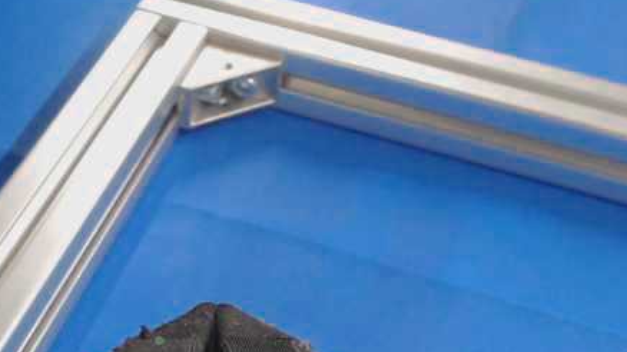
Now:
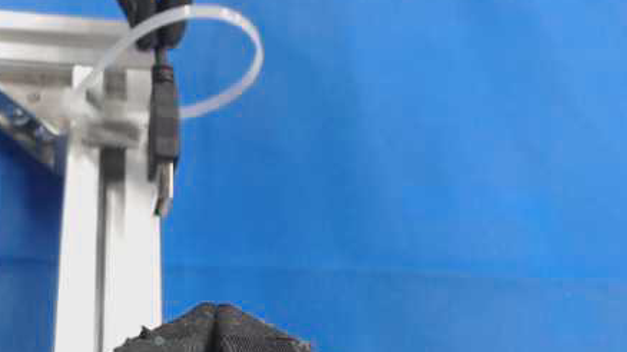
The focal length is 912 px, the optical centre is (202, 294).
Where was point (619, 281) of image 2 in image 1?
out of view
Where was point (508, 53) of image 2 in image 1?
out of view
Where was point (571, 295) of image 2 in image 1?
out of view
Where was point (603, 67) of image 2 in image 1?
out of view
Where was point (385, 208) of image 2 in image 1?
out of view
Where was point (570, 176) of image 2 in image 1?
out of view
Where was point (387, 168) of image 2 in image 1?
out of view
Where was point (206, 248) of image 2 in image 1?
out of view
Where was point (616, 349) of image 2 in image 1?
out of view
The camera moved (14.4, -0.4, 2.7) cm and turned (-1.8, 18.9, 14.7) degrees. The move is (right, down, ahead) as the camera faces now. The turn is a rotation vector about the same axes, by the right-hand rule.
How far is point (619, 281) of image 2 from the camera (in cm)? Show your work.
In image 1: out of view, so can't triangulate
Depth ~ 32.7 cm
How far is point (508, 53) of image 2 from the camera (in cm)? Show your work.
In image 1: out of view, so can't triangulate
Depth ~ 41.2 cm
